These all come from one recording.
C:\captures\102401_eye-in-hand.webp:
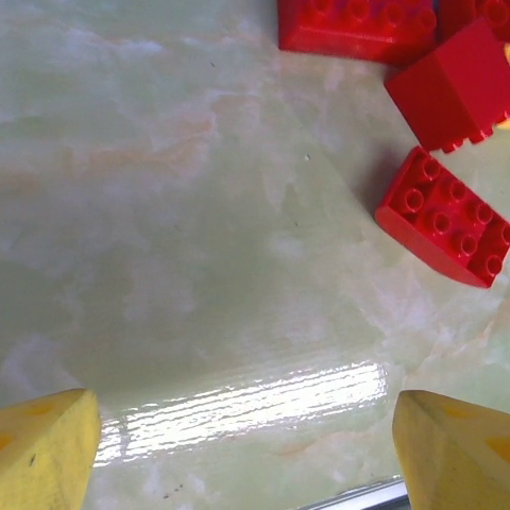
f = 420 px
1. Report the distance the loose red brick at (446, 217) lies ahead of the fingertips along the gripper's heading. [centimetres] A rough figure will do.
9
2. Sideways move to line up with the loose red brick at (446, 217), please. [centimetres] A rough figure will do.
8 right
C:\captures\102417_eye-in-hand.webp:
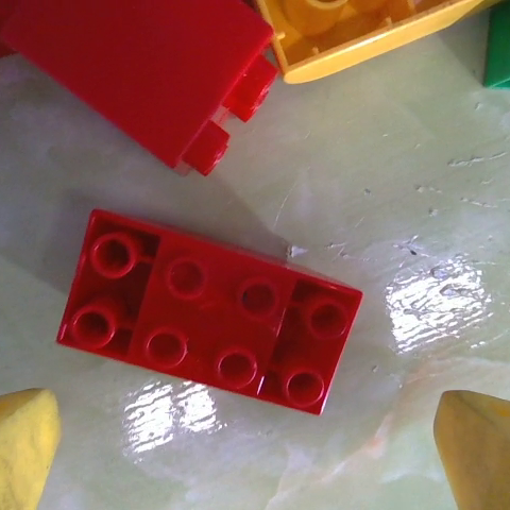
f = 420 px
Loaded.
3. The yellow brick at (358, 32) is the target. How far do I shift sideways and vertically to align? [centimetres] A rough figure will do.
2 right, 7 up
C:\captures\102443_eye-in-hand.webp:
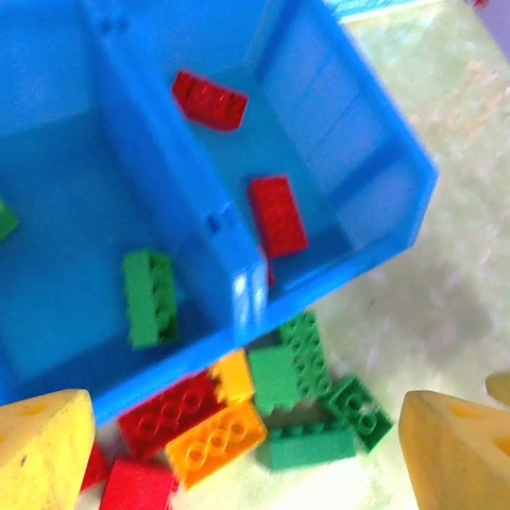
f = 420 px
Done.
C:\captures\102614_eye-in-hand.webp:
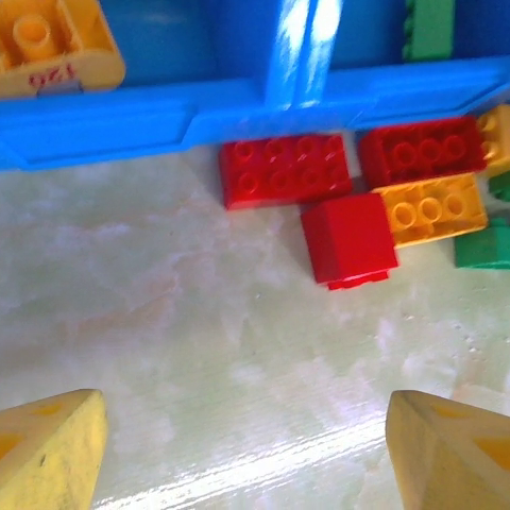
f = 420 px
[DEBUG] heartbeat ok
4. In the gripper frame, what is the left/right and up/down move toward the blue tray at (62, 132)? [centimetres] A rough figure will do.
7 left, 4 up
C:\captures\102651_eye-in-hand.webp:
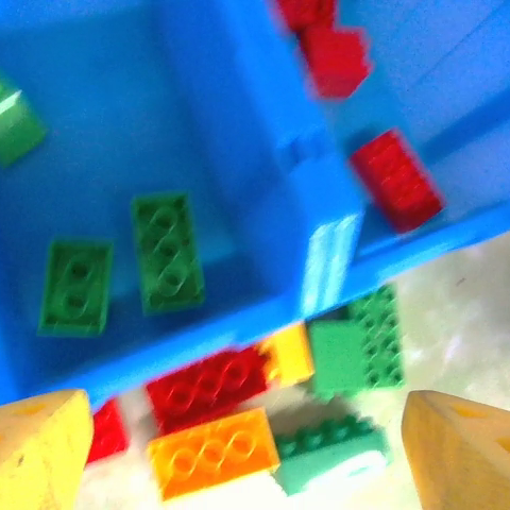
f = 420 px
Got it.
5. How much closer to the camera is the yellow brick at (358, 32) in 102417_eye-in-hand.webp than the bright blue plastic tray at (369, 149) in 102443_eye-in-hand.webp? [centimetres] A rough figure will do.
22
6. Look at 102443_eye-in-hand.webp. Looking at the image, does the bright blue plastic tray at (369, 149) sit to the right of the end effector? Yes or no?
yes
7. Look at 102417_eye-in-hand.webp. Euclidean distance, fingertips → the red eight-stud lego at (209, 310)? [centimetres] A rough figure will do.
2
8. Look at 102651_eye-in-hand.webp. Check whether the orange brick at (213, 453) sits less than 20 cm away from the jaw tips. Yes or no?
yes
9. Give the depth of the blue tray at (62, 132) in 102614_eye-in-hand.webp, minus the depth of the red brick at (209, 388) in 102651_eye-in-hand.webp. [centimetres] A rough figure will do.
-7
